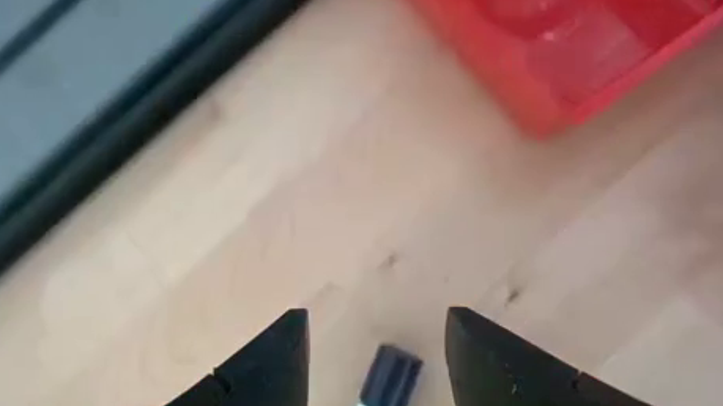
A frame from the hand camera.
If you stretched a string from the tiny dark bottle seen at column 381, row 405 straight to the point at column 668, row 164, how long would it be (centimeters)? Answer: 14
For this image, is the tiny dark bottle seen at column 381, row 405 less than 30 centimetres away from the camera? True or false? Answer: True
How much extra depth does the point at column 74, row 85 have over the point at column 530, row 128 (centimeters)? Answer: 106
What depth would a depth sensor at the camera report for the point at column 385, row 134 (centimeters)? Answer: 23
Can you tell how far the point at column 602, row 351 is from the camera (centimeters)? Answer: 19
